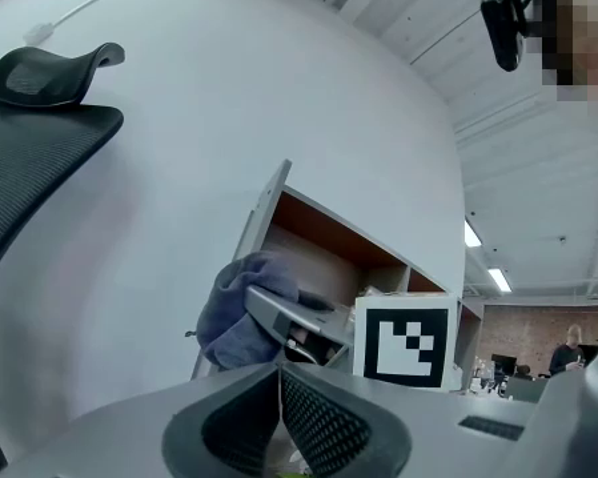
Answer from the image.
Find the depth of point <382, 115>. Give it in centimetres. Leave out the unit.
71.2
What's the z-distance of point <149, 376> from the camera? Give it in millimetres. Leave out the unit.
254
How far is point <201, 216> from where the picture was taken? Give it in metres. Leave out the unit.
0.359
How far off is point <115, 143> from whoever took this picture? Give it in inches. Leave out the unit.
11.9
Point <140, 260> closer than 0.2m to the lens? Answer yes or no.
no
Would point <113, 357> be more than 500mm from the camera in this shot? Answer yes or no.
no
